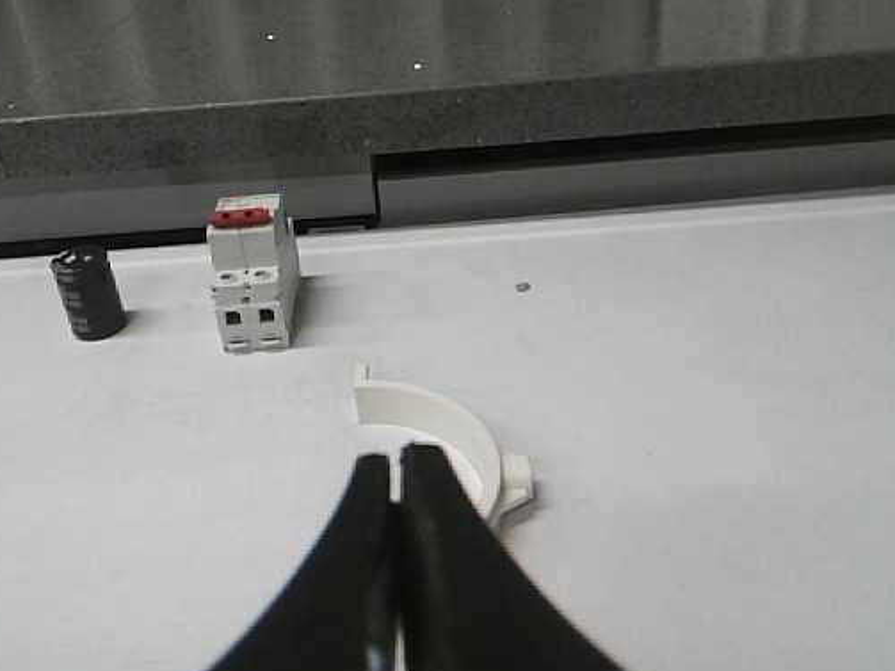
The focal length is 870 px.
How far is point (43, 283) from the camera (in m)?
0.560
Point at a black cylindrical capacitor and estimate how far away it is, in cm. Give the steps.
Pixel: (82, 271)
Endpoints: (74, 248), (104, 337)
Span in the image = √((104 - 74)² + (337 - 248)²) = 94 px
Actual span ≈ 5.2 cm
Distance from the camera = focal length × actual span / span in the image = 870 × 5.2 / 94 = 48.1 cm
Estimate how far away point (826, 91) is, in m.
0.525
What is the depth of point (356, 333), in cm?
47.7
